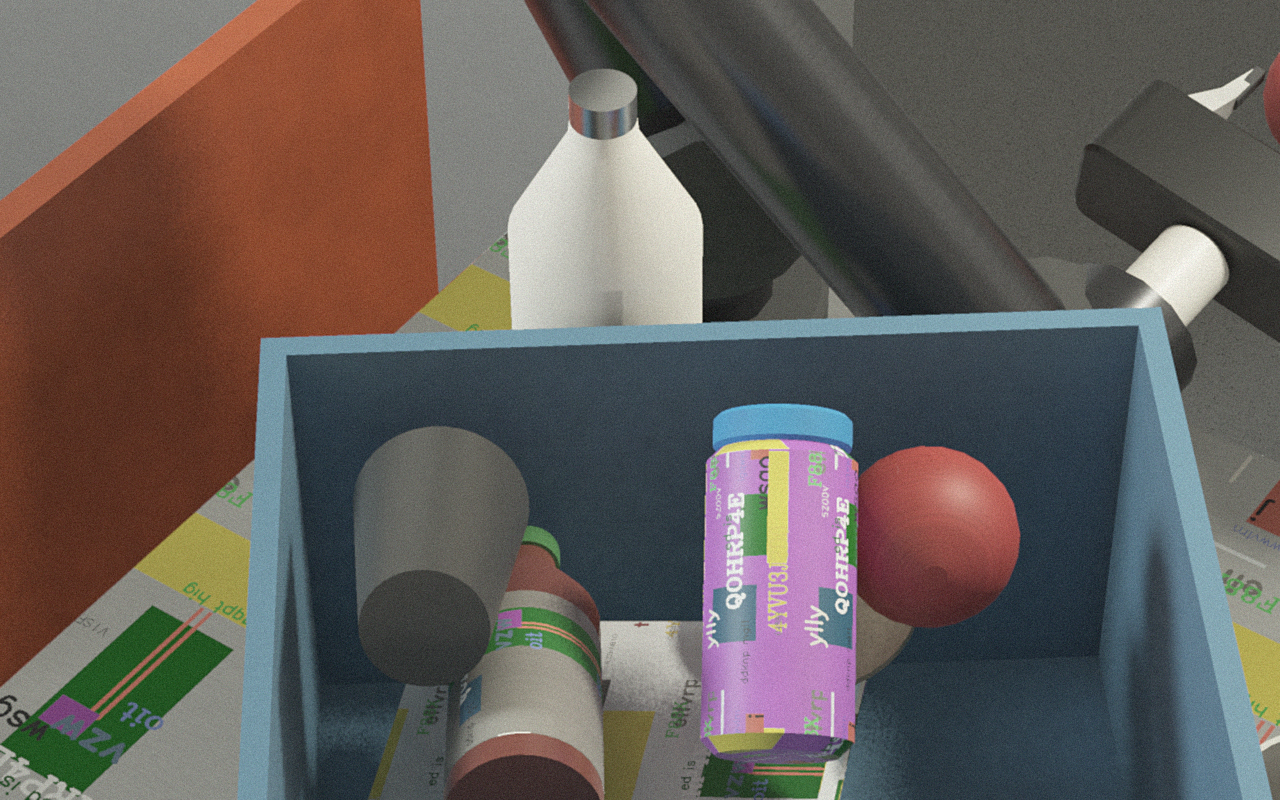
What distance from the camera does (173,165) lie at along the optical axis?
6.147 ft

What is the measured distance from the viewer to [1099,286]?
1738mm

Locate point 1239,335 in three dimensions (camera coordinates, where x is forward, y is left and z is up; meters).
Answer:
(3.216, -0.550, 0.059)

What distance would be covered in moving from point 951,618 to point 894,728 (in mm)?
194

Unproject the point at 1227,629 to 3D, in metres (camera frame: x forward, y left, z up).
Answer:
(1.421, -0.238, -0.093)

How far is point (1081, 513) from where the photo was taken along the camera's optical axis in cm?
163.4

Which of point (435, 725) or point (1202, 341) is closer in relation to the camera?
point (435, 725)

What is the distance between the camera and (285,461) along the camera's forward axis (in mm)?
1517

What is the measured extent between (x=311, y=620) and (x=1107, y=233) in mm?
1798

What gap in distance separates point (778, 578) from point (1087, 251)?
1.913 m

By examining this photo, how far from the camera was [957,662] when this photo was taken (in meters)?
1.701

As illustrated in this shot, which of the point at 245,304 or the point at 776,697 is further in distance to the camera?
the point at 245,304

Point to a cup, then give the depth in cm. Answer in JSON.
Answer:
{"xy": [434, 551], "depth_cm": 142.3}

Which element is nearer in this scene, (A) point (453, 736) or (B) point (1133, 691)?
(A) point (453, 736)

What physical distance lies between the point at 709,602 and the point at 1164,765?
0.226m

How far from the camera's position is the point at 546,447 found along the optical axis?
5.216 feet

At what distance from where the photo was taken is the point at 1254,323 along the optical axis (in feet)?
5.923

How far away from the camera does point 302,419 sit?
5.155 feet
